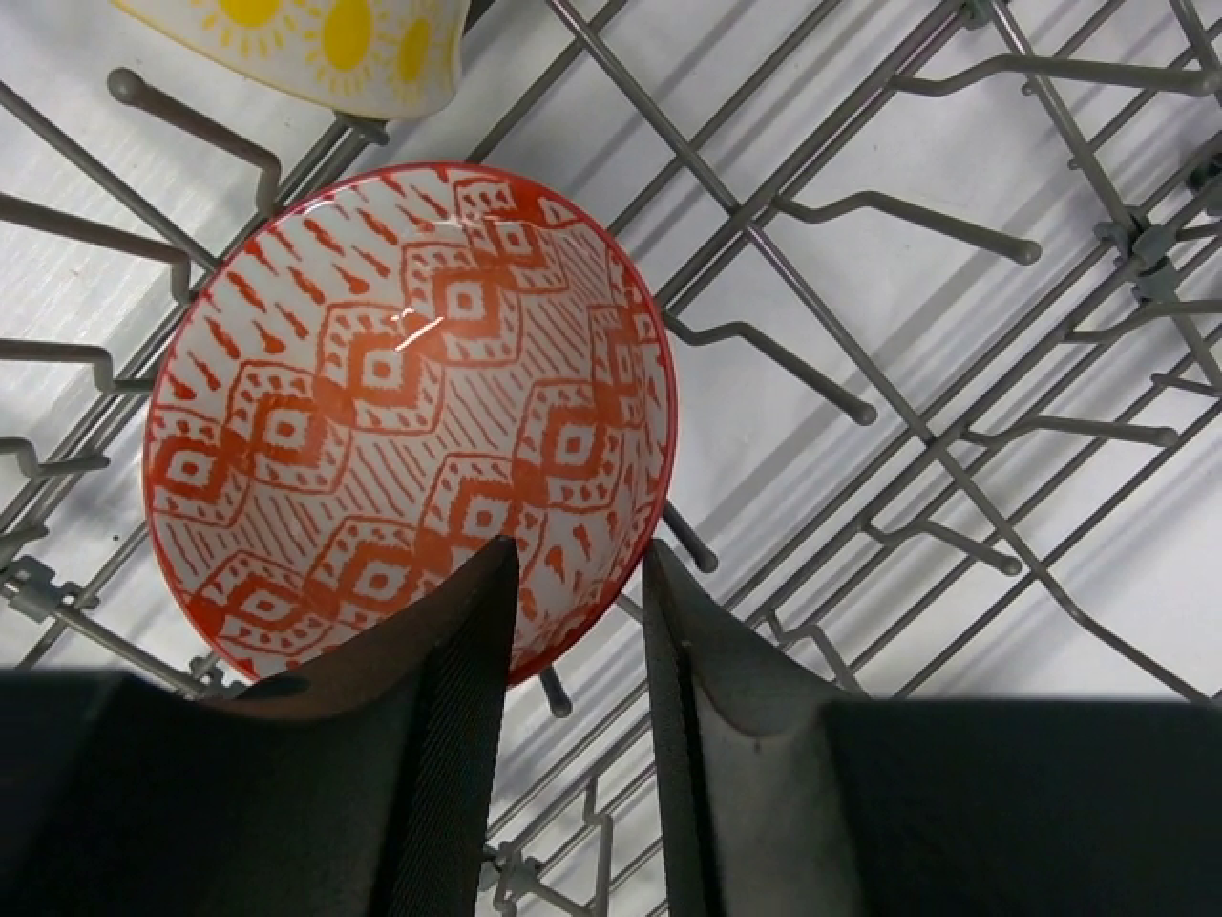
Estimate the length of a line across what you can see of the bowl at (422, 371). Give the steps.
Physical size ≈ 12.1 cm
Edge pixels: (148, 418), (675, 425)
Size in pixels = √((675 − 148)² + (425 − 418)²) = 527 px
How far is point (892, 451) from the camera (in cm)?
27.5
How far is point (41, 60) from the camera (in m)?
0.194
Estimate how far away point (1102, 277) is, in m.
0.265
